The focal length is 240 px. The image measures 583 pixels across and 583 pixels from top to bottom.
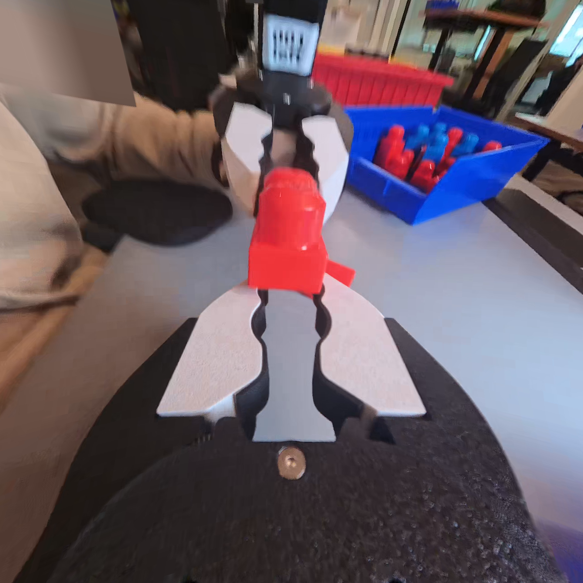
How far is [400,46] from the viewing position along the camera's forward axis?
4.25 m

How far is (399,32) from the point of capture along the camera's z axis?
3385 mm

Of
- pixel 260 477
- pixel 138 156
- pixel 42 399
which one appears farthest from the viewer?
pixel 138 156

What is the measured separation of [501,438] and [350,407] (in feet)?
0.64

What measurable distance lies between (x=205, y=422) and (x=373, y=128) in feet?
1.76

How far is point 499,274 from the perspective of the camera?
0.31 m

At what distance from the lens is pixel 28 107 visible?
0.25m

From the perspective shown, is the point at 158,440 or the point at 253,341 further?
the point at 253,341

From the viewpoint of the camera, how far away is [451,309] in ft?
0.86

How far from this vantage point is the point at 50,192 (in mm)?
237

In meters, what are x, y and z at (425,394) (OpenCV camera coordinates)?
(0.037, 0.028, 0.067)

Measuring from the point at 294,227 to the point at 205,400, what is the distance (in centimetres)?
6.6

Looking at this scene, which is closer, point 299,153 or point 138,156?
point 299,153

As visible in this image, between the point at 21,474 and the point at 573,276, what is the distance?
22.77 inches

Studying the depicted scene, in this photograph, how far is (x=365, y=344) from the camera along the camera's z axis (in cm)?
8.3

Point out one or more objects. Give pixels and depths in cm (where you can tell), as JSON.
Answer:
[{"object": "red bin", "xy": [378, 82], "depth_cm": 65.4}, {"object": "small single red block", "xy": [342, 274]}, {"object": "blue bin", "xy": [457, 202], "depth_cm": 39.4}, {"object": "black armrest", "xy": [158, 211], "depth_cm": 28.7}]

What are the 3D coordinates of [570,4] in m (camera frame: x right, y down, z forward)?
(3.928, -4.048, 3.448)

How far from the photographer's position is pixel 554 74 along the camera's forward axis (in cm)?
377.1
